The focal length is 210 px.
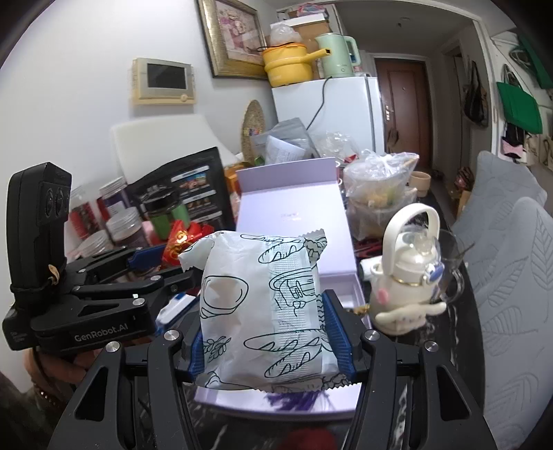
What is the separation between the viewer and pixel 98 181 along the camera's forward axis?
0.359 meters

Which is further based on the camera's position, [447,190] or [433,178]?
[433,178]

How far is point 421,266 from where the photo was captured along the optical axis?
0.198 meters

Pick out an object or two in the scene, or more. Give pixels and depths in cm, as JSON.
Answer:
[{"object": "white bread packet", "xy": [263, 312], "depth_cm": 8.2}, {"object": "red packet", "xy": [181, 237], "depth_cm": 15.9}]

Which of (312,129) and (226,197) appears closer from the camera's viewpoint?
(226,197)

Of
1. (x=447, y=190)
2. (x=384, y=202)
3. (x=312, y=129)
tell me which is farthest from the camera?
(x=447, y=190)

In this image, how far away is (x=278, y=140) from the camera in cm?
55.6

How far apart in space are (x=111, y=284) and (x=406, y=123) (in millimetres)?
3983

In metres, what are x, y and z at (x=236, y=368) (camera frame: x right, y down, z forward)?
(-0.014, 0.053, 0.073)

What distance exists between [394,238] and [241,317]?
192mm

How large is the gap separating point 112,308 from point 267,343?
7.7 centimetres

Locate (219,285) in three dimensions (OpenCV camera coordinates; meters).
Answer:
(-0.022, 0.020, 0.085)

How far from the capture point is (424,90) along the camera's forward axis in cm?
216.4

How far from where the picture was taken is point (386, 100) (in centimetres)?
263.4

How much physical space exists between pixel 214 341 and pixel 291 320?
0.033 metres

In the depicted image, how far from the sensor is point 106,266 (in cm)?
13.9

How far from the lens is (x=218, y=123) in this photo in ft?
2.290

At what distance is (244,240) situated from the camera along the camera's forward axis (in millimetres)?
99
